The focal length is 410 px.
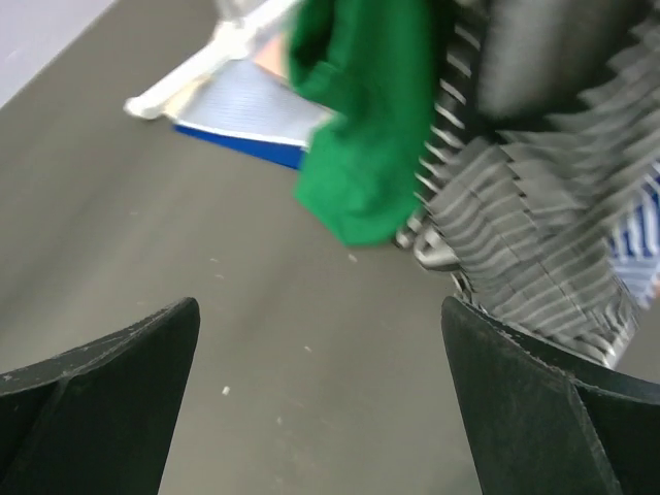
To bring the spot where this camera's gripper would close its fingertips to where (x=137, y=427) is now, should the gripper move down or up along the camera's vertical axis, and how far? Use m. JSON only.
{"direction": "down", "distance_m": 0.024}

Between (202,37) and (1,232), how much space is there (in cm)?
39.1

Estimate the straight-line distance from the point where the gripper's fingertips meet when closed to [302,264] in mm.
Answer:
295

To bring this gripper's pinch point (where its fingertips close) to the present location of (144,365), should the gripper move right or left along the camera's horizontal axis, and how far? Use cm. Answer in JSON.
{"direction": "left", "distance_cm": 4.4}

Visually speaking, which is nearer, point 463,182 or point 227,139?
point 463,182

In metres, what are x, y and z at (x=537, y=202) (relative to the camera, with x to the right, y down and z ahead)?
(0.107, -0.025, 0.206)

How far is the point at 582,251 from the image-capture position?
0.227 meters

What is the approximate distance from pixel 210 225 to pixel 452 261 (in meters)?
0.275

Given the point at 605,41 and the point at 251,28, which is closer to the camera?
the point at 605,41

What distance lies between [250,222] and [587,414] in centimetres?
43.1

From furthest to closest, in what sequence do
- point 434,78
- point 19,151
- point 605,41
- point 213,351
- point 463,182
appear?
point 19,151, point 213,351, point 434,78, point 463,182, point 605,41

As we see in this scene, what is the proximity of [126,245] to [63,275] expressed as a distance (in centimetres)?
8.0

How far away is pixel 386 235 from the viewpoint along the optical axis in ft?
1.397

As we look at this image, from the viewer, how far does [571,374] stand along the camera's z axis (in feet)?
0.263

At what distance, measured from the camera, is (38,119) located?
1.907 feet

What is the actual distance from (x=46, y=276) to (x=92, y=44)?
39.8cm

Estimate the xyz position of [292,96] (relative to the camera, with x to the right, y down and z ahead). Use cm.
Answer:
(-5.0, -20.4, 53.3)

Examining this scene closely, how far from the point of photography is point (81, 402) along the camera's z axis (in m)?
0.077

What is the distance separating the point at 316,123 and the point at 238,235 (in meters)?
0.172

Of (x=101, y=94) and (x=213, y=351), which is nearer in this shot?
(x=213, y=351)

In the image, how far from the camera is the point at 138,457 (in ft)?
0.331

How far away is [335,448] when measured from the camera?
0.366 meters

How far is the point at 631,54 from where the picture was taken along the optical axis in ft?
0.462

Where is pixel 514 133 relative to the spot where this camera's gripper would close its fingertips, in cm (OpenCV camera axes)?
(8.7, -7.3, 3.3)

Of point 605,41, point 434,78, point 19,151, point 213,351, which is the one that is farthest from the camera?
point 19,151

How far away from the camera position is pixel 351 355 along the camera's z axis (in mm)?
398

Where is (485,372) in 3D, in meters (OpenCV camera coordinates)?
(0.042, 0.033, 0.110)
